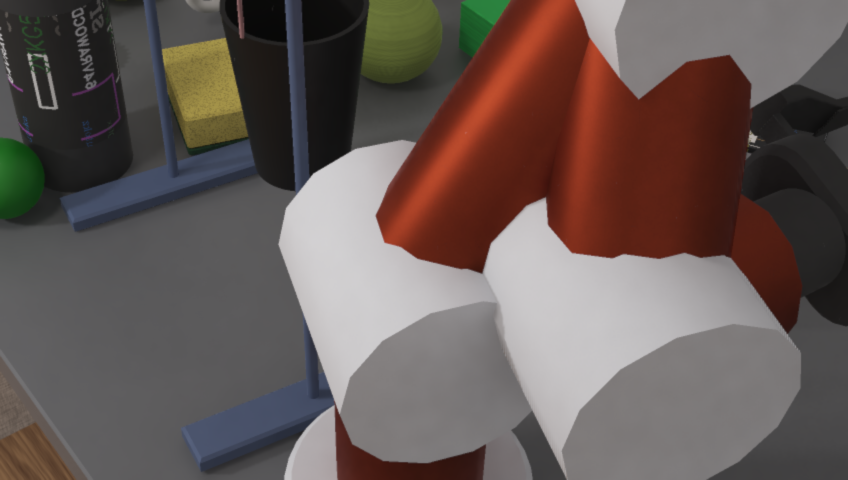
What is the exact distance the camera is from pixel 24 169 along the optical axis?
2.902 feet

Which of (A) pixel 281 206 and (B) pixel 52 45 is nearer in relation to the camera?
(B) pixel 52 45

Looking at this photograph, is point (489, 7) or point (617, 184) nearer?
point (617, 184)

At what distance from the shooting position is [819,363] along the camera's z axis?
0.833 meters

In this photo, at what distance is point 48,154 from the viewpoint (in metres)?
0.914

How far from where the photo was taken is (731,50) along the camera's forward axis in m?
0.498

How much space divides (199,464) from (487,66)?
332 mm

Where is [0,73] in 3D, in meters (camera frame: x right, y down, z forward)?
(-0.341, -0.134, 1.040)

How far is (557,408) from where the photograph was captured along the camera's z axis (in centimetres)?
50.7

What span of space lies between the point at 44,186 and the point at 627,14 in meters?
0.588

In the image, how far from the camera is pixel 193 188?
93.3 cm

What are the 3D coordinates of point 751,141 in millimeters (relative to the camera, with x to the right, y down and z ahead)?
(242, -73, 954)

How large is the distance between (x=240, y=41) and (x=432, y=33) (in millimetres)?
339

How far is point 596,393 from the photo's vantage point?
1.598ft

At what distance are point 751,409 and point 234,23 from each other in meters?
0.364

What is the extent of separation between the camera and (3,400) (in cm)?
173.8

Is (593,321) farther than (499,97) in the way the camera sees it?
No
